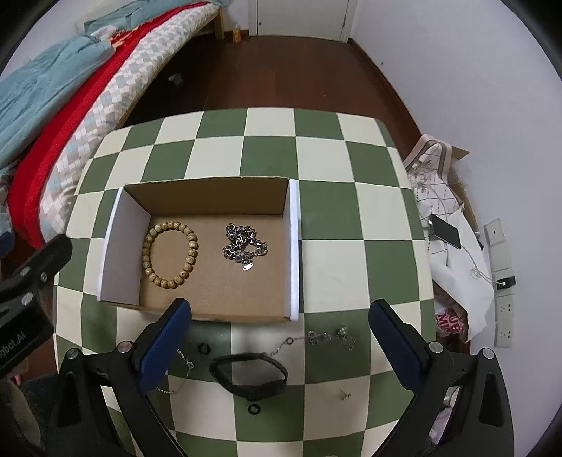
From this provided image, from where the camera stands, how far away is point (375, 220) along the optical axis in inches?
10.13

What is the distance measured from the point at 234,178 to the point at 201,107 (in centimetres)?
103.8

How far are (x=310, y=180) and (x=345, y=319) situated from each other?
6.87 inches

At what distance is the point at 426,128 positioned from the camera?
79.8cm

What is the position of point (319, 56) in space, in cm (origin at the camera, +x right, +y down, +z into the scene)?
(30.1, -139.5, 120.3)

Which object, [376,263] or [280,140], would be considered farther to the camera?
[280,140]

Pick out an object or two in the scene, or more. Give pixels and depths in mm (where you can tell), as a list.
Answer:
- wooden bead bracelet (170, 250)
- bunched silver chain (244, 246)
- small stud (346, 394): 187 mm
- black band (249, 376)
- open cardboard box (207, 200): 218 mm
- phone (446, 230): 529 mm

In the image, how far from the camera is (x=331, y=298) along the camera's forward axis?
0.224m

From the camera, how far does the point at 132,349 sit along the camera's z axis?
0.205 ft

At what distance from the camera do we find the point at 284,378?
0.188 metres

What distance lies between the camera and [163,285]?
0.694 ft

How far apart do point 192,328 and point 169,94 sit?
4.485 feet

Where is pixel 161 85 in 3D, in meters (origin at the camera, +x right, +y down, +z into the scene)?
(-0.796, -1.033, 1.019)

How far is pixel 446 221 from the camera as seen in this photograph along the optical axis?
0.554 meters

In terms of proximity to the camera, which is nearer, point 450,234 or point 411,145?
point 450,234

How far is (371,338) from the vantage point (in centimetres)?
21.0

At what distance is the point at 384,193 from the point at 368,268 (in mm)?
112

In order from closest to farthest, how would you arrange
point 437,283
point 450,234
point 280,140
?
1. point 280,140
2. point 437,283
3. point 450,234
